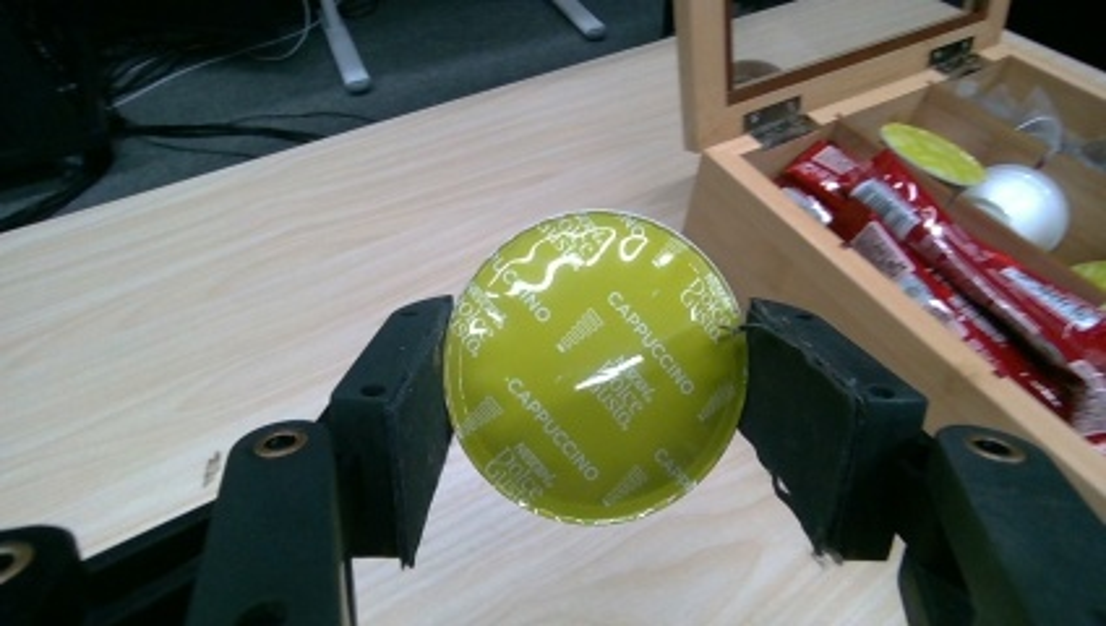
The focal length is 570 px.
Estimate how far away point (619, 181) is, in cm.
37.3
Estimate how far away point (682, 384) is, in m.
0.085
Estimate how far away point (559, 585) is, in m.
0.220
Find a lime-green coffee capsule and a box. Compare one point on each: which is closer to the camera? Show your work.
Lime-green coffee capsule: at (596, 358), depth ≈ 8.4 cm
Box: at (937, 71), depth ≈ 31.9 cm
Depths: 8.4 < 31.9
Closer: lime-green coffee capsule
